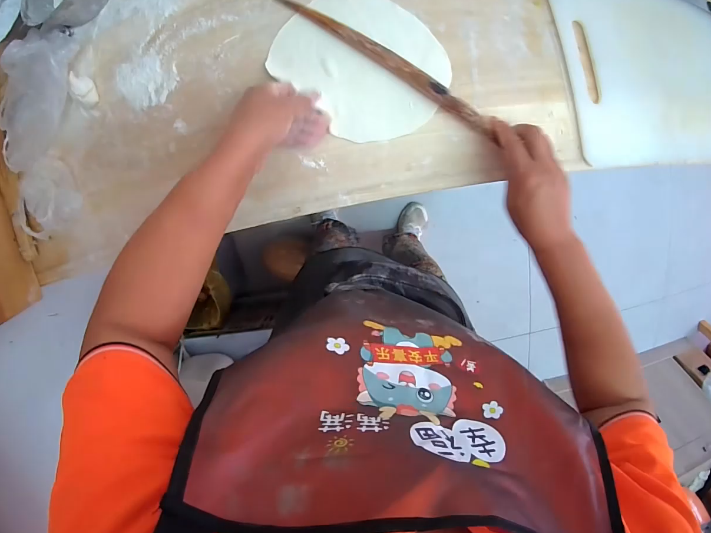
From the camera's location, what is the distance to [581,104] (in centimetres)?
37.8

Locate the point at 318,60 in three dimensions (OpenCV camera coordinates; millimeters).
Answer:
(-44, -253, 392)

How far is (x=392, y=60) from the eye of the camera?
0.369 metres

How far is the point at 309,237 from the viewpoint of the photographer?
1126mm

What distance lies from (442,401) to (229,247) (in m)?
1.205

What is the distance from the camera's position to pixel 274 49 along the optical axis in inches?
15.34

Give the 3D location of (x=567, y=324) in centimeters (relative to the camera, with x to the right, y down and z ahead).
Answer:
(23.6, 6.3, 34.9)

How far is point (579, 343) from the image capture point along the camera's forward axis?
13.19 inches

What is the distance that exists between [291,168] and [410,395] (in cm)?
31.3

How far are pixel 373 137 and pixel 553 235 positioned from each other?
23.7cm

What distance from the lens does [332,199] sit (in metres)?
0.451

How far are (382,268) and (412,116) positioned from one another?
0.695 feet

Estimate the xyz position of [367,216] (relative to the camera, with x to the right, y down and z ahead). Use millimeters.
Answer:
(39, -166, 1196)

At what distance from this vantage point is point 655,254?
3.754 feet

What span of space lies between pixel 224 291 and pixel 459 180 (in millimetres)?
935

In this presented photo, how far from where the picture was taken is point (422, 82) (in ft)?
1.241

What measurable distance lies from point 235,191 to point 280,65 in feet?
0.627

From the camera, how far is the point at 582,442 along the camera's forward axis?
0.662 ft
